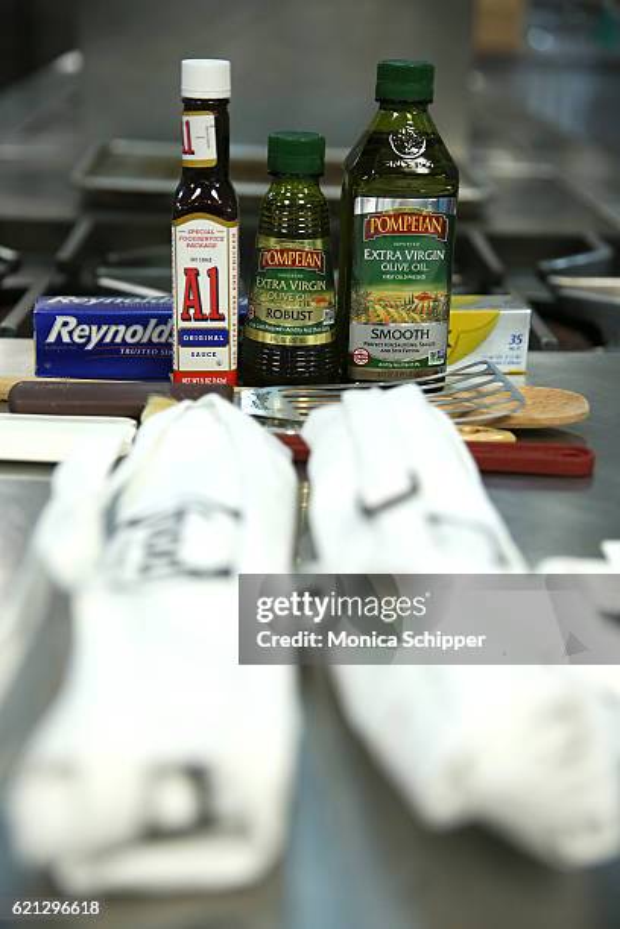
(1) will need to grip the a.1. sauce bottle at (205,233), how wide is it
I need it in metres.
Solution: 0.040 metres
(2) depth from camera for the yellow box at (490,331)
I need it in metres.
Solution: 1.411 metres
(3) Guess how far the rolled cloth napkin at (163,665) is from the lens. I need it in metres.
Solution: 0.915 metres
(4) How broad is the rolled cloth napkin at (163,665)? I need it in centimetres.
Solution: 10.1 centimetres
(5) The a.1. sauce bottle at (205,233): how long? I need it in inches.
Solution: 7.9 inches
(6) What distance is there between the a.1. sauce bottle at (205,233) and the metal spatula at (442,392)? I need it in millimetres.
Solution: 182 millimetres
